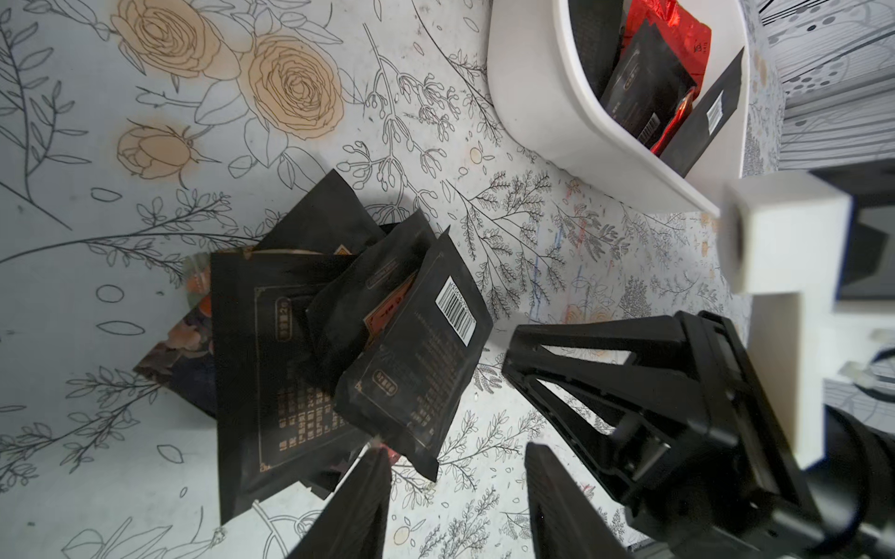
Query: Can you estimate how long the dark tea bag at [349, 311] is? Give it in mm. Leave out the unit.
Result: 76
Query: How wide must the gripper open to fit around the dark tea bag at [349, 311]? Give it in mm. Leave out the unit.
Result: 26
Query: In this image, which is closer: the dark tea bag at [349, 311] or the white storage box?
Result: dark tea bag
